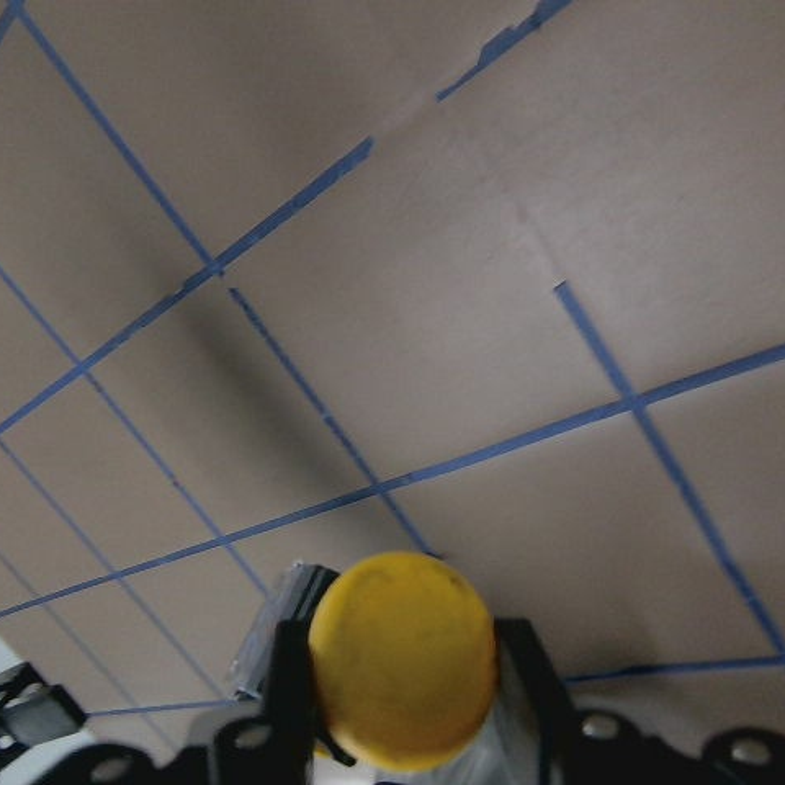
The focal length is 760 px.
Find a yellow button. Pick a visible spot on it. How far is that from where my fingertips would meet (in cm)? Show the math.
Where the fingertips would meet: at (402, 666), depth ≈ 16.0 cm
Yellow button: at (403, 641), depth ≈ 12.8 cm
Ahead = object depth - fingertip depth = 12.8 - 16.0 = -3.2 cm
Right of the fingertips ≈ -0.2 cm
Down from the fingertips ≈ -1.6 cm
Distance = sqrt(ahead^2 + right^2 + down^2) = sqrt((-3.2)^2 + (-0.2)^2 + (-1.6)^2) = 3.6 cm
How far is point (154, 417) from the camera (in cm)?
77.0
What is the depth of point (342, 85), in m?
0.48
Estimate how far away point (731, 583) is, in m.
0.56
